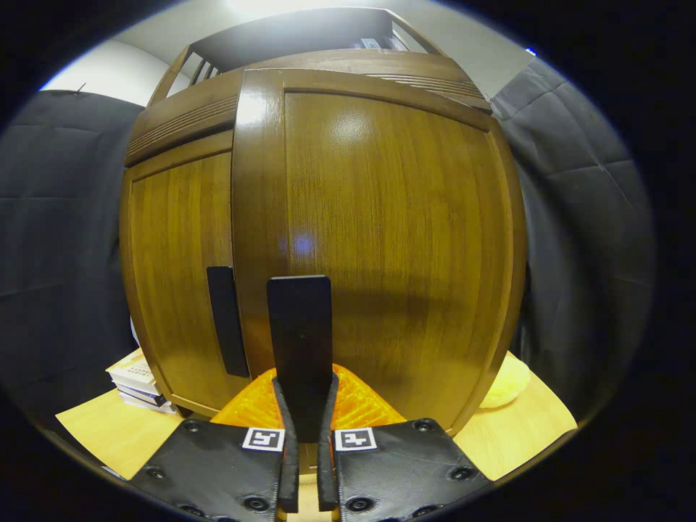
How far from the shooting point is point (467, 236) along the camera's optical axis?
0.181 metres

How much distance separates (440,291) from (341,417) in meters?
0.143

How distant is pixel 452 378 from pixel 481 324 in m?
0.074

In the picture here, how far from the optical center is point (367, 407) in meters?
0.085

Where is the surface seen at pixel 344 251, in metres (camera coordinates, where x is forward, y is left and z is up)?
(0.181, 0.003, 0.009)

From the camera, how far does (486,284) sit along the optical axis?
18.6 centimetres

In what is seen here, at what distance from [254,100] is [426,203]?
17.3 centimetres

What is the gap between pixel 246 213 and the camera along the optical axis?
5.68 inches

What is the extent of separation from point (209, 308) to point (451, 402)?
1.038ft

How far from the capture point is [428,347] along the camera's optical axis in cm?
19.6

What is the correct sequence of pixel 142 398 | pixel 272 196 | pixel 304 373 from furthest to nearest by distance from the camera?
pixel 142 398 → pixel 272 196 → pixel 304 373

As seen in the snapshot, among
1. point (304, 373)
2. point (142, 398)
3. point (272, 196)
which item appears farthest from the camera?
point (142, 398)

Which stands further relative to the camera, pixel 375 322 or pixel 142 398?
pixel 142 398

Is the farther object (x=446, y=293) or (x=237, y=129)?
(x=446, y=293)

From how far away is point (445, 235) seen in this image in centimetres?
18.1

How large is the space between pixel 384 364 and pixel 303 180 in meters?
0.199

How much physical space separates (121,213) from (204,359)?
0.272m

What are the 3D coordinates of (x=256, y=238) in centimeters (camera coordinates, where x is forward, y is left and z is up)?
(14.9, 6.2, 1.8)

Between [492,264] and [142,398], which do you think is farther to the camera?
[142,398]

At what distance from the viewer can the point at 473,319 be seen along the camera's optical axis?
7.54 inches

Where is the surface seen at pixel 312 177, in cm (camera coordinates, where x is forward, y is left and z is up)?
(16.9, 2.5, 7.4)

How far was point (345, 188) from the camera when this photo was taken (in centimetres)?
17.4

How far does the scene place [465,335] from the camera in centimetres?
19.4
